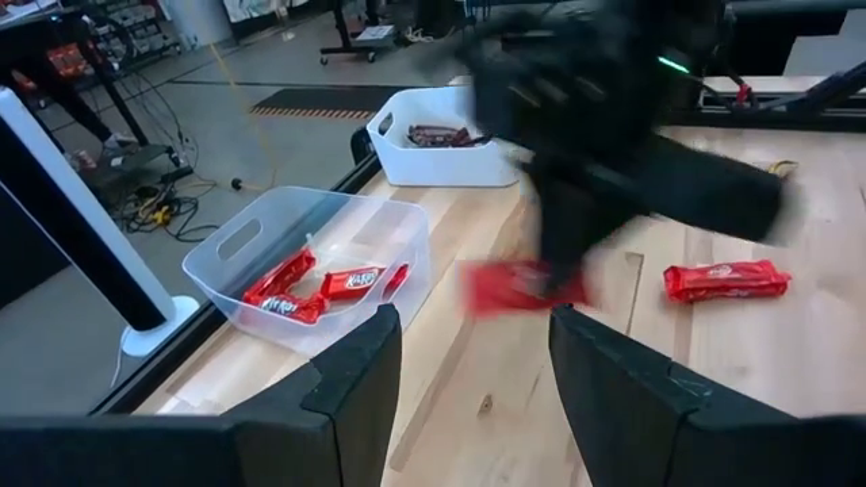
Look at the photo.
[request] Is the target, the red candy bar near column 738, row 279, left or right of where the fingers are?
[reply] right
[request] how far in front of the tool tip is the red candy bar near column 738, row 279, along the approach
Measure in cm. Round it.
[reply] 23 cm
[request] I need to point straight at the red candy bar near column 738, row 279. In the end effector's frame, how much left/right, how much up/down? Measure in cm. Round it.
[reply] right: 24 cm, then down: 9 cm
